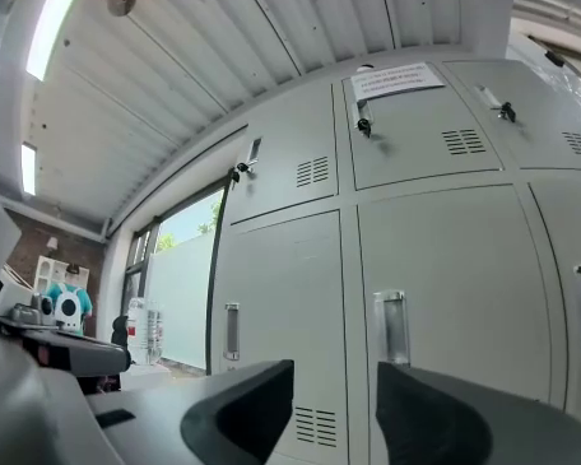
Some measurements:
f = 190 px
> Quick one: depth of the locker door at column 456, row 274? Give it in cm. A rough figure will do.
18 cm
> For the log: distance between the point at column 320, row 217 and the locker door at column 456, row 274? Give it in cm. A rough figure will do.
23 cm
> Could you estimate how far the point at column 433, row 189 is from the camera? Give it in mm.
246 mm
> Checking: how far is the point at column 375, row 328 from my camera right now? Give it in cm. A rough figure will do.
21 cm
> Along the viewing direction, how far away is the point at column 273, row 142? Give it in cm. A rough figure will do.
51 cm
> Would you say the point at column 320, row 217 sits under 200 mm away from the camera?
no
